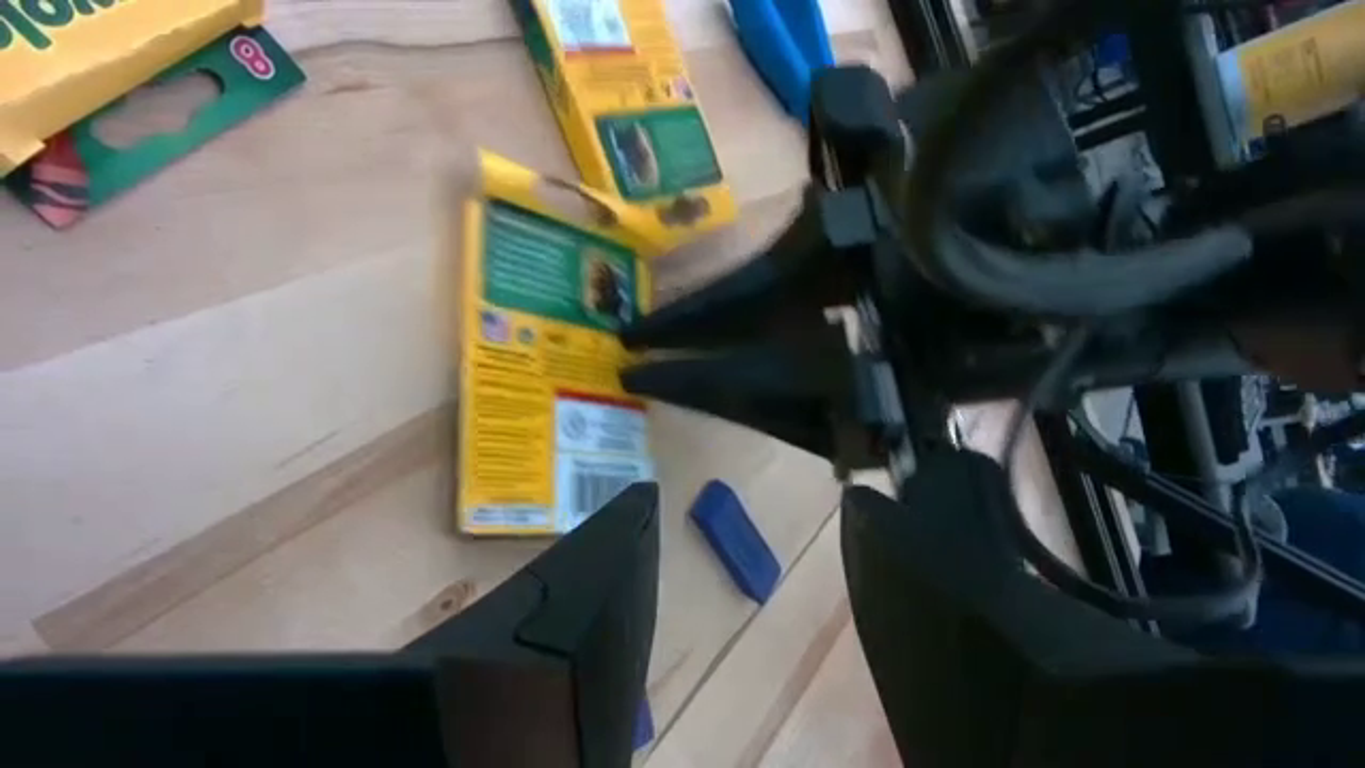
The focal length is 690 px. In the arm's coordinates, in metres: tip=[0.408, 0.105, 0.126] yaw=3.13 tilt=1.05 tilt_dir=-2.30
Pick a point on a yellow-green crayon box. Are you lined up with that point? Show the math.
Yellow-green crayon box: at (542, 365)
Where the gripper would land, going straight down: (405, 563)
Error right in the picture ≈ 0.028 m
Error up in the picture ≈ 0.060 m
Picture right, in the arm's axes = (cos(yaw), sin(yaw)) = (cos(3.13), sin(3.13)) = (-1.000, 0.012)
Picture up, in the arm's axes = (-sin(yaw), cos(yaw)) = (-0.012, -1.000)
Move = error right × picture right + error up × picture up = 0.028 × (-1.000, 0.012) + 0.060 × (-0.012, -1.000) = (-0.029, -0.060) m
New position = tip + move = (0.408, 0.105) + (-0.029, -0.060) = (0.379, 0.045) m
Length of the move = √((-0.029)² + (-0.060)²) = 0.067 m
Lined up (within 0.02 m)? 0.067 ≥ 0.02, so no
